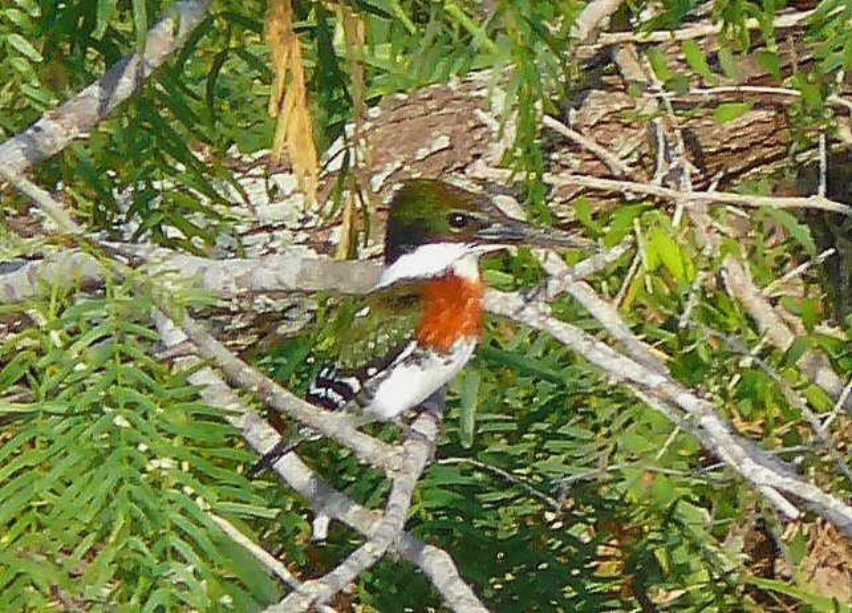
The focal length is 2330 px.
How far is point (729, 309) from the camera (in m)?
1.015
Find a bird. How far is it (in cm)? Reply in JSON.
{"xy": [418, 304], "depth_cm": 92.6}
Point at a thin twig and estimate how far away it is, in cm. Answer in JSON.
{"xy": [697, 29], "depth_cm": 104.5}
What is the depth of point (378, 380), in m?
0.904
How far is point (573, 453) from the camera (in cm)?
95.7
